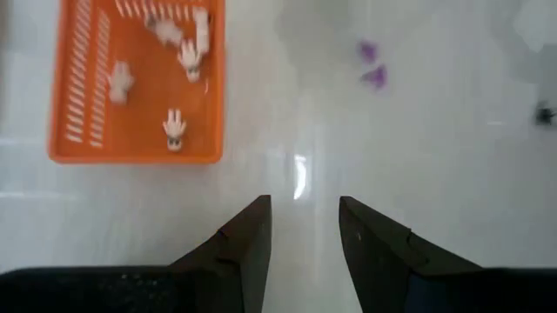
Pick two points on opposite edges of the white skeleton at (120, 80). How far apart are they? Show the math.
Actual span ≈ 3.5 cm
Opposite edges: (112, 101), (127, 64)
Span in pixels = √((127 − 112)² + (101 − 64)²) = 40 px
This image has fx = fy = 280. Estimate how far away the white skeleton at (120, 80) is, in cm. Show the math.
Depth = focal length × actual span ÷ span in pixels = 280 × 3.5 ÷ 40 = 24.5 cm
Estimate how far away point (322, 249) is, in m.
0.26
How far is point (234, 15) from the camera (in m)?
0.28
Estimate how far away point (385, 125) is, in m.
0.29
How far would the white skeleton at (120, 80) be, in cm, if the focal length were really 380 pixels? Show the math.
Depth = focal length × actual span ÷ span in pixels = 380 × 3.5 ÷ 40 = 33.2 cm
